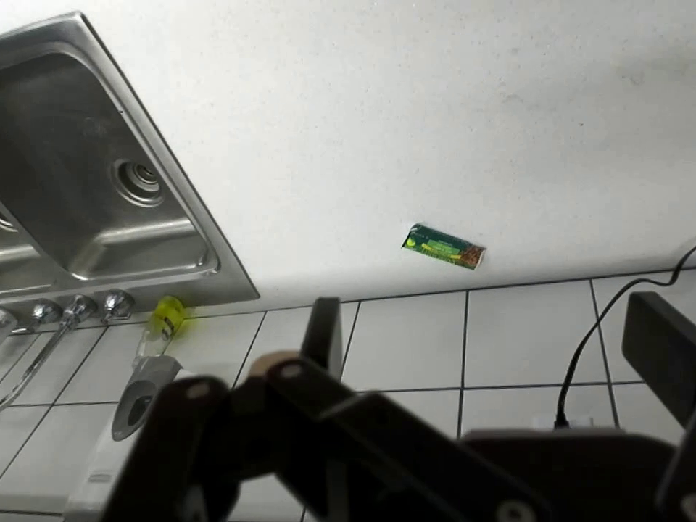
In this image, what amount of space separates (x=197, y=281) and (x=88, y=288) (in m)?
0.270

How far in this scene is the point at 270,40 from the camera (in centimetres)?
70.2

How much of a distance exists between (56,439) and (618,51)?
41.20 inches

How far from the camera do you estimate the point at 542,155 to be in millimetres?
712

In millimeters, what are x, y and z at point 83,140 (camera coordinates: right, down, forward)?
(-445, -204, 932)

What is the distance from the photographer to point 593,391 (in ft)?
2.226

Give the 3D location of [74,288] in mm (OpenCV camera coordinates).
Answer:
(-577, 59, 1167)

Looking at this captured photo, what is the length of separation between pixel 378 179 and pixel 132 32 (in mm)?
391

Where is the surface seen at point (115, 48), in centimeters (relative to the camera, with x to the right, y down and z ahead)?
(-32.4, -29.7, 76.9)

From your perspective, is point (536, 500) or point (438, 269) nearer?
point (536, 500)

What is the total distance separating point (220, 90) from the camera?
0.769 m

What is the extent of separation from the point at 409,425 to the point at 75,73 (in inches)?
35.75

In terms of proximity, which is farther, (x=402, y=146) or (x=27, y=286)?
(x=27, y=286)

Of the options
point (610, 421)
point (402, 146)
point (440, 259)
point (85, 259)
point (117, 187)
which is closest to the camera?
point (610, 421)

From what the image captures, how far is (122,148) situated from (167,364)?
0.375 m

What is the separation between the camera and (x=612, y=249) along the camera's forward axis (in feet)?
2.571

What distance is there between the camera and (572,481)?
0.084 metres

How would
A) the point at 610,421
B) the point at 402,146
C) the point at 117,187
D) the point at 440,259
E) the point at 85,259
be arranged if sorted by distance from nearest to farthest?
the point at 610,421 < the point at 402,146 < the point at 440,259 < the point at 117,187 < the point at 85,259

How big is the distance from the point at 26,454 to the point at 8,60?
640 mm

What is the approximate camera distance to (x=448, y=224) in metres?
0.824

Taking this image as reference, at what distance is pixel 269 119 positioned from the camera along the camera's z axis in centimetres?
78.1

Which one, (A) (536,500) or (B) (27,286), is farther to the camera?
(B) (27,286)

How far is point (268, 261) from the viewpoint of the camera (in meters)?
0.977
